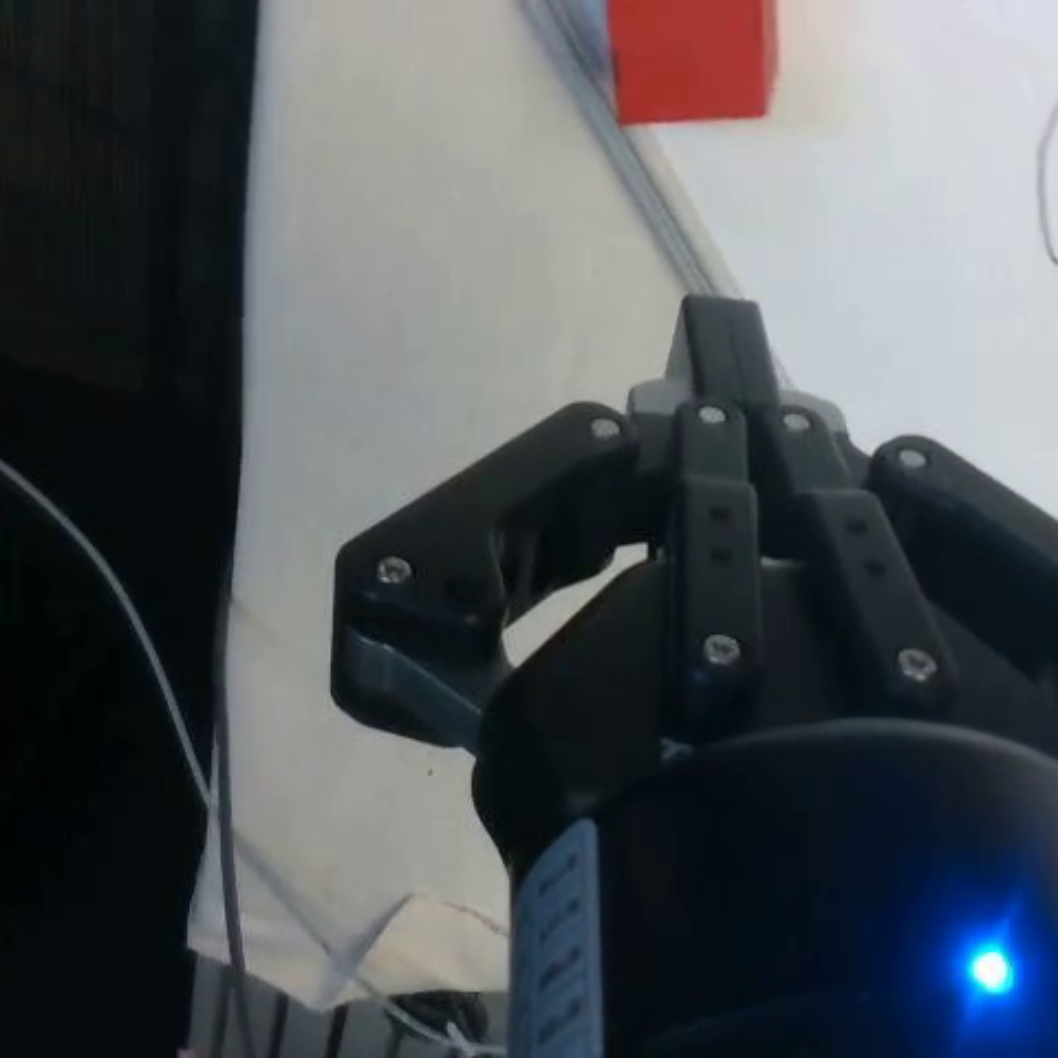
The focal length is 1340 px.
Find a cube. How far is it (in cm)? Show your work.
Position in the image: (693, 56)
Edge pixels: (613, 62), (779, 62)
Span in pixels = 779 - 613 = 166 px
Physical span ~ 5.3 cm
Distance = focal length * physical span / span in pixels = 1340 * 5.3 / 166 = 42.8 cm
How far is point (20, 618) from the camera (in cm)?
136.4
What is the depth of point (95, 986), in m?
1.020
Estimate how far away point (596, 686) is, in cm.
14.1
